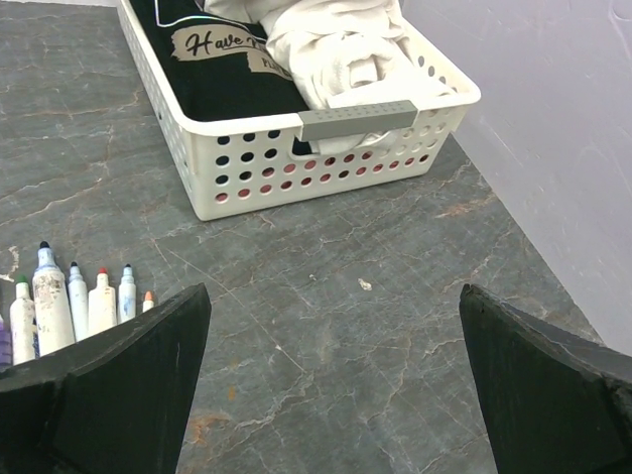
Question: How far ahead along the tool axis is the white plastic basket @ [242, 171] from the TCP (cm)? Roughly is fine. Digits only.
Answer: 12

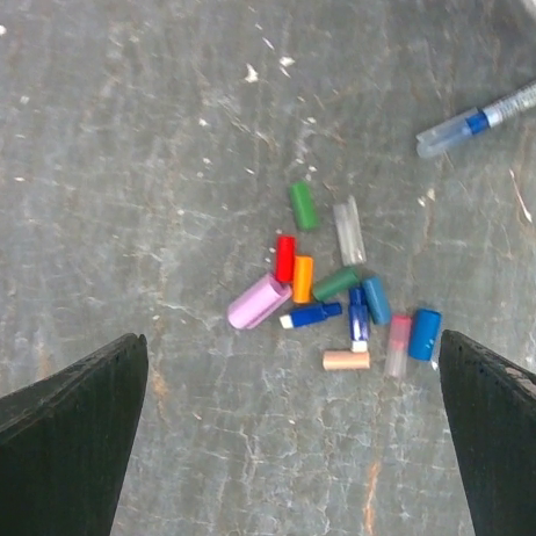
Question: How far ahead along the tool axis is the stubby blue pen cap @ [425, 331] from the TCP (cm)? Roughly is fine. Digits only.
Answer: 9

